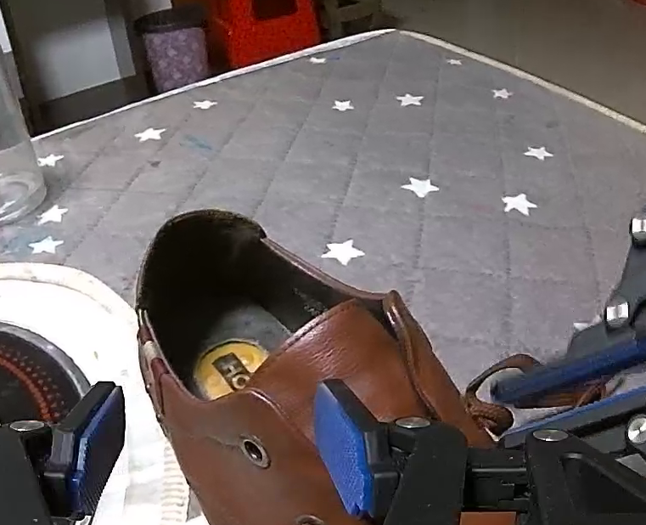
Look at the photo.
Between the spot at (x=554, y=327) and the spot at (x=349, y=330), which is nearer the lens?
the spot at (x=349, y=330)

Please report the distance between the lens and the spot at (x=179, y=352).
25.4 centimeters

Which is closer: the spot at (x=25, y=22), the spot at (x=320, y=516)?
the spot at (x=320, y=516)

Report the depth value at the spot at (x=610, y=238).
36.8 centimeters

